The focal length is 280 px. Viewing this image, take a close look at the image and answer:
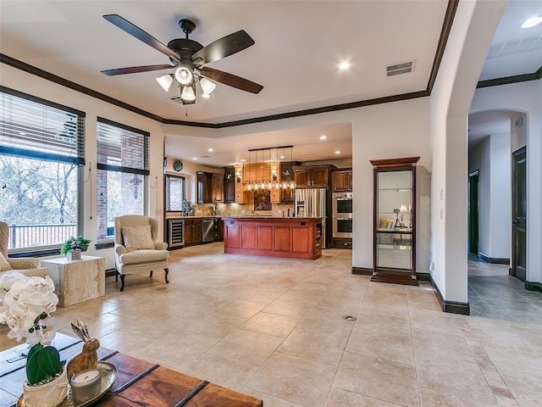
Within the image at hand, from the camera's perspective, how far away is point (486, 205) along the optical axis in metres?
6.49

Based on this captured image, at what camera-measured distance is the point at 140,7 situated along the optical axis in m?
2.74

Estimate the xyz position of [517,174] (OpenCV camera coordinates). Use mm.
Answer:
(4269, -505, 4812)

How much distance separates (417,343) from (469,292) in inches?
89.1

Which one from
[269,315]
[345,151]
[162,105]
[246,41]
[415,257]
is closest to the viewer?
[246,41]

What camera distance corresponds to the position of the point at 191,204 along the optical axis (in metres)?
10.4

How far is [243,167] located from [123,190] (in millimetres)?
5201

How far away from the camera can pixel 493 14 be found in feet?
7.14

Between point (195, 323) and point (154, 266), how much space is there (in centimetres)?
189

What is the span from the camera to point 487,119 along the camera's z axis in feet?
17.4

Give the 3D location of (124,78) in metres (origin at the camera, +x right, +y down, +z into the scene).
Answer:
(-2.24, -1.91, 4.25)

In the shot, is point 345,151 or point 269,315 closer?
point 269,315

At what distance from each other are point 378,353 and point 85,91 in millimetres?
5529

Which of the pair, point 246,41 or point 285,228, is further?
point 285,228

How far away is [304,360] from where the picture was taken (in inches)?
88.3

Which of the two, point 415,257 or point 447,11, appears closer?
point 447,11

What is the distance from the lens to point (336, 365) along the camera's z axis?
7.15 ft

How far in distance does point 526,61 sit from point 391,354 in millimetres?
4325

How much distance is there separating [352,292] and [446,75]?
3029mm

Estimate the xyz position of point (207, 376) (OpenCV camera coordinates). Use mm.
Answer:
(-461, 1266, 2035)

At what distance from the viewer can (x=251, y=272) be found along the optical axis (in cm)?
532

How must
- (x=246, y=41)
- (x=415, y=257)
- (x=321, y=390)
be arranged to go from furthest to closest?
(x=415, y=257), (x=246, y=41), (x=321, y=390)

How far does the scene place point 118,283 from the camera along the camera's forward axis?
4602mm
